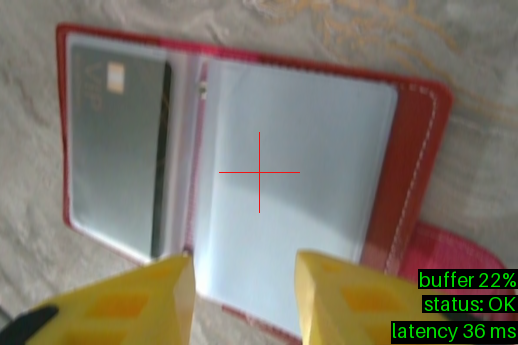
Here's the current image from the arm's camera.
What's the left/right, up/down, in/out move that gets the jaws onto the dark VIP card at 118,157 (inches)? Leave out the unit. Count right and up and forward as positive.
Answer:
[-2.2, 0.0, 2.5]
